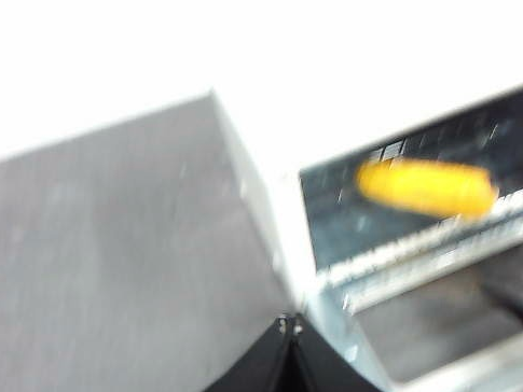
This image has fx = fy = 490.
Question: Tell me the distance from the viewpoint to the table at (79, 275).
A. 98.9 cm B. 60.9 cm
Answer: B.

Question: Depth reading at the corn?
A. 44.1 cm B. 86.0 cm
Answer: A.

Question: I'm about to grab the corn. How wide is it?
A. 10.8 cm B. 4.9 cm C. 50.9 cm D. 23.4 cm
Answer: B.

